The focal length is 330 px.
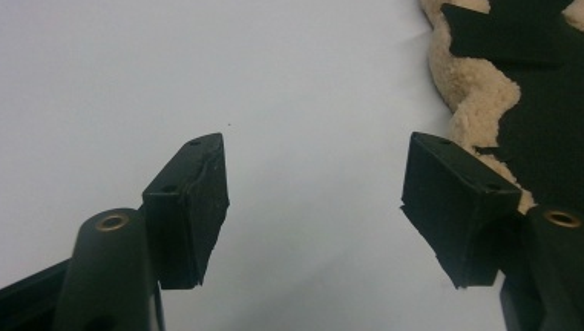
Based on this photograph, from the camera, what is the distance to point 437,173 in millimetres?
91

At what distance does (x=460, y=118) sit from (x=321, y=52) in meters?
0.11

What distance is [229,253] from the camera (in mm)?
153

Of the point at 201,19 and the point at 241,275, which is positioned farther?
the point at 201,19

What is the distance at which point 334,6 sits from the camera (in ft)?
0.91

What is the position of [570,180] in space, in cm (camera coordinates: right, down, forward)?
(13.4, 0.7, 15.7)

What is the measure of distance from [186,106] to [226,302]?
0.12 meters

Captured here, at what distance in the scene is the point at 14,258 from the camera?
0.15 m

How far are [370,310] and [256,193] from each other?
0.251ft

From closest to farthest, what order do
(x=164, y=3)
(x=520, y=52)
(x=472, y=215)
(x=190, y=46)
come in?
(x=472, y=215)
(x=520, y=52)
(x=190, y=46)
(x=164, y=3)

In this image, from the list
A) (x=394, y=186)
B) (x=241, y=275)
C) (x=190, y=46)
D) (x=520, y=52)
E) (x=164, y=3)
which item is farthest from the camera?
(x=164, y=3)

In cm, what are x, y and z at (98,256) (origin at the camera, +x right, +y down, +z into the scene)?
(-3.6, 1.7, 6.2)

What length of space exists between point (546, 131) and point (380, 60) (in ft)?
0.37

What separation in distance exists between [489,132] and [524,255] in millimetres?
114

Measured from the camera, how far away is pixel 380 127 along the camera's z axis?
20.1 cm

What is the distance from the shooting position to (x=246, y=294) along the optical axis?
14.3 cm

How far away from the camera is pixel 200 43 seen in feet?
0.79

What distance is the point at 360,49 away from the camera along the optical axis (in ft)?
0.80

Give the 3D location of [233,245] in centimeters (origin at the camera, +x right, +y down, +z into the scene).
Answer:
(-2.7, 3.8, 15.5)

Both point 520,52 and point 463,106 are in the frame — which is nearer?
point 463,106

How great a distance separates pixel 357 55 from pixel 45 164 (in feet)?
0.67

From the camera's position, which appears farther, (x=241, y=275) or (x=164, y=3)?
(x=164, y=3)

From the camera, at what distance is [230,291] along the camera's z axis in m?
0.14
